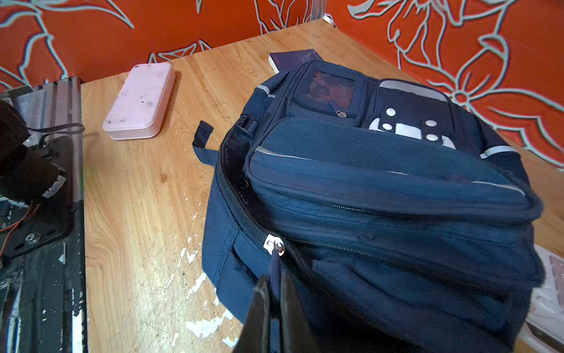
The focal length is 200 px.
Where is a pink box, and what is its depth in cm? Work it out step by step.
Location: (140, 100)
Opposite edges: (120, 90), (165, 113)
Span in pixels = √((165 - 120)² + (113 - 90)²) = 51 px
Real span ≈ 10.7 cm
Depth = focal length × real span / span in pixels = 200 × 10.7 / 51 = 42.0 cm
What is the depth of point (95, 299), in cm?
23.6
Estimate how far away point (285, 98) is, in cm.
34.8
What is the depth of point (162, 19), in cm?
49.8
